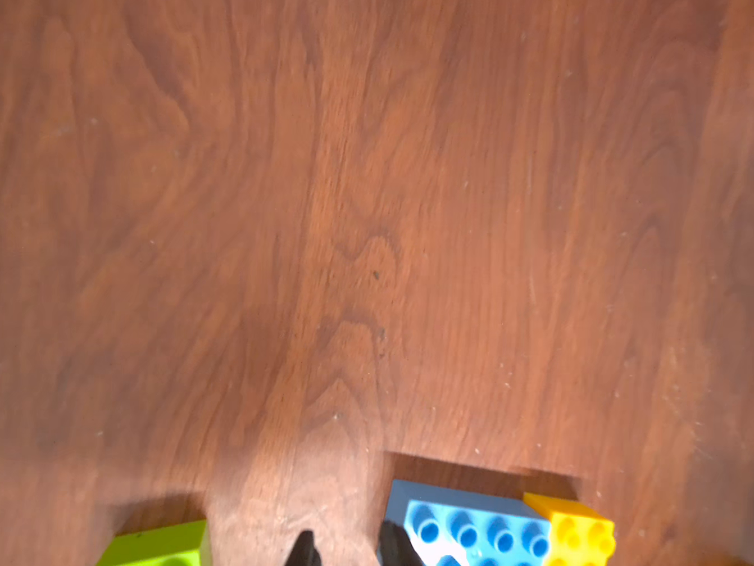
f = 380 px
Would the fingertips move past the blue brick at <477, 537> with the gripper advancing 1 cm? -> No.
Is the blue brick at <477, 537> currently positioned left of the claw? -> No.
